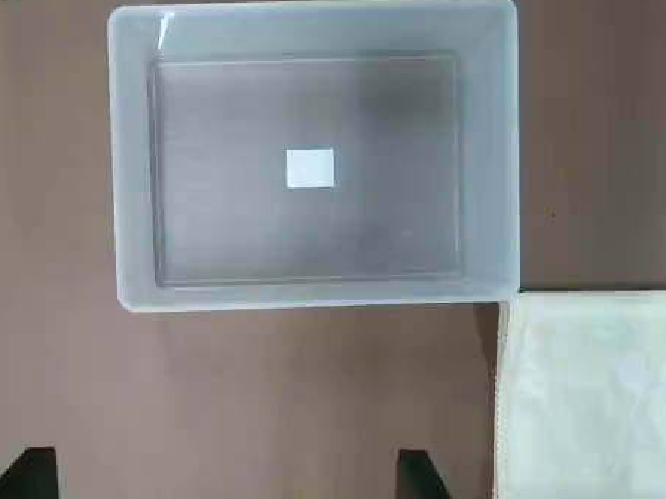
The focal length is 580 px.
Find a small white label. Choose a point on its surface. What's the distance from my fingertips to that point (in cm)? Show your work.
Where the fingertips would meet: pixel (230, 458), depth ~ 15.6 cm
Small white label: pixel (309, 170), depth ~ 55.9 cm
Ahead = object depth - fingertip depth = 55.9 - 15.6 = 40.3 cm
Right of the fingertips ~ 5.5 cm
Down from the fingertips ~ -14.9 cm
Total distance = sqrt(ahead**2 + right**2 + down**2) = sqrt(40.3**2 + 5.5**2 + (-14.9)**2) = 43.3 cm
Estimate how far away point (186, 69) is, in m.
0.553
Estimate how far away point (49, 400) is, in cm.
56.8
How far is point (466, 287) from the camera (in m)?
0.503
